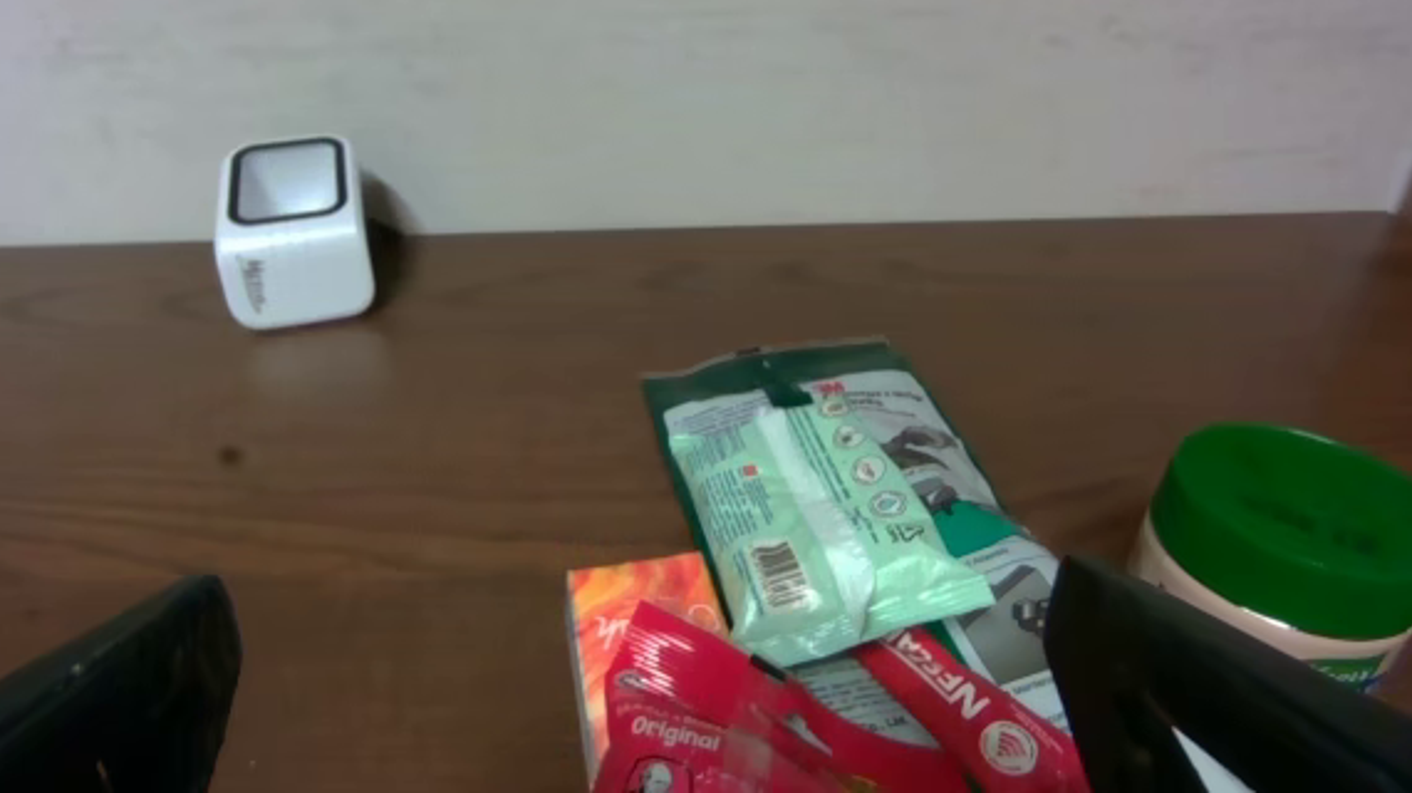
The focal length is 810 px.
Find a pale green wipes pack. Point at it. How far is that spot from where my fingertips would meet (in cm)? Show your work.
Where the fingertips would meet: at (625, 638), depth ≈ 9.5 cm
Pale green wipes pack: at (836, 568), depth ≈ 25.9 cm
Ahead = object depth − fingertip depth = 25.9 − 9.5 = 16.4 cm
Right of the fingertips ≈ 6.8 cm
Down from the fingertips ≈ 3.8 cm
Straight-line distance = √(ahead² + right² + down²) = √(16.4² + 6.8² + 3.8²) = 18.2 cm
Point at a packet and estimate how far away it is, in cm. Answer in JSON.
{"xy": [719, 727], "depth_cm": 22.1}
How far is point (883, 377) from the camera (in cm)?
40.1
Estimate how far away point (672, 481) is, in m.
0.37
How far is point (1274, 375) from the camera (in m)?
0.42
